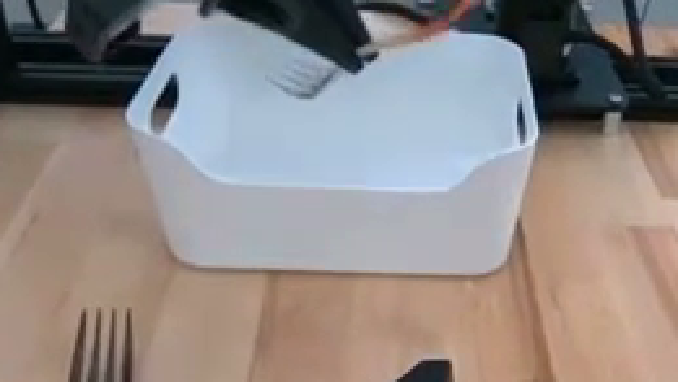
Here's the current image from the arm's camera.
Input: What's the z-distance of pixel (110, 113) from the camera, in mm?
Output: 591 millimetres
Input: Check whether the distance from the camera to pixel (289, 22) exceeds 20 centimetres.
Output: yep
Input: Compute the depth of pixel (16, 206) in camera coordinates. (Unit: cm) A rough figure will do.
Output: 50 centimetres
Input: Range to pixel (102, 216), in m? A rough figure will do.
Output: 0.49 metres
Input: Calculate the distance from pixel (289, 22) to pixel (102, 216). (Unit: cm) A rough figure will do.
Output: 16 centimetres
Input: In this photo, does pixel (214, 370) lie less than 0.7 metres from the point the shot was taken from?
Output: yep
